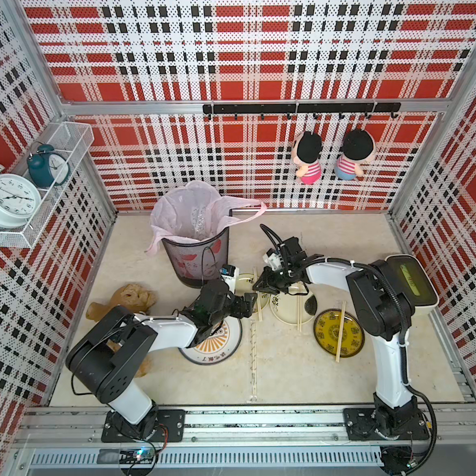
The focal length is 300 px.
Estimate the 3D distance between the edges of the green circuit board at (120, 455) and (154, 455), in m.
0.104
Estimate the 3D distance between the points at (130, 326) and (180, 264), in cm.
39.1
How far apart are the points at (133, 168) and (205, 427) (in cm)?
88.4
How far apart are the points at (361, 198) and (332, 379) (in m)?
0.737
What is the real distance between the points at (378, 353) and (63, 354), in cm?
89.3
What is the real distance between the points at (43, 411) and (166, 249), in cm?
53.0
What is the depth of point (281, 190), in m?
1.234
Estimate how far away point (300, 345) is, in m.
0.888
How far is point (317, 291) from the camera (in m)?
0.989
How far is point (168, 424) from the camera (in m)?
0.747
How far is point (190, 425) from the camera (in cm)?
76.0
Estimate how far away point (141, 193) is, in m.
1.217
